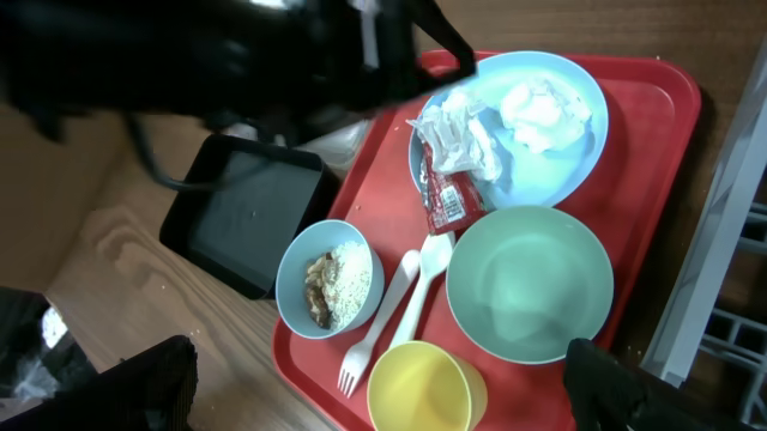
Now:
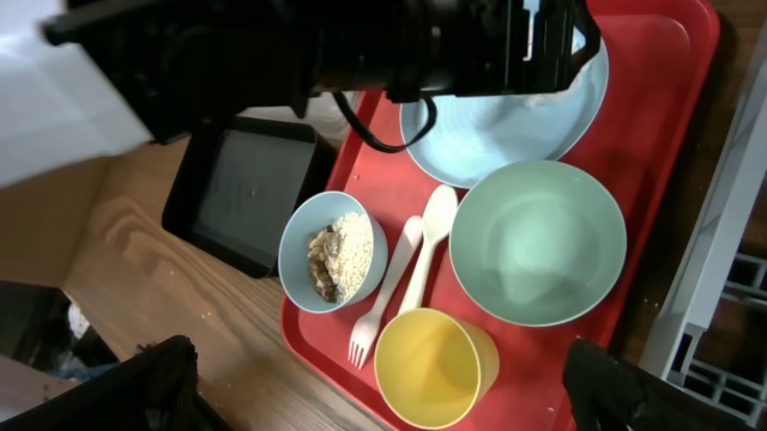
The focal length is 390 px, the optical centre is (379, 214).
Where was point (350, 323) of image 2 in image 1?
[342, 351]
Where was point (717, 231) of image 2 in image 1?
[696, 287]
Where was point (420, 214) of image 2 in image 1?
[417, 249]
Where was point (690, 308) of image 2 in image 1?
[671, 358]
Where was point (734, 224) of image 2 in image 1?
[711, 281]
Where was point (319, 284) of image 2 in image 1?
[314, 309]
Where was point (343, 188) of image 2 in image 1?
[344, 217]
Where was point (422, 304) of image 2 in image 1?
[415, 337]
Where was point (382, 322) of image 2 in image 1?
[375, 352]
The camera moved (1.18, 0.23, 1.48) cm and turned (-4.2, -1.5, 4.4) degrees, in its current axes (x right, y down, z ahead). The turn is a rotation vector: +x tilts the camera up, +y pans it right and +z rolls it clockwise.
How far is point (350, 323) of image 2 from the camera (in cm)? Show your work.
In image 1: (342, 351)
Lens distortion: small
Without the rotation = (342, 351) rotated by (4.2, 1.5, -4.4) degrees = (362, 321)
Parallax in x = 362 - 350 = 12 px
Pixels from centre = 362 - 379 = -17 px
Depth = (focal length * move right - pixels from centre * move ahead) / parallax = (390 * 1.18 - (-17) * 1.48) / 12 = (460.2 - (-25.16)) / 12 = 485.36 / 12 = 40.4 cm
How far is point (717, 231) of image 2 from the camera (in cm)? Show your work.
In image 1: (696, 287)
Lens distortion: small
Without the rotation = (696, 287) rotated by (4.2, 1.5, -4.4) degrees = (714, 234)
Parallax in x = 714 - 717 = -3 px, too small to triangulate
Estimated depth: about 18.1 cm
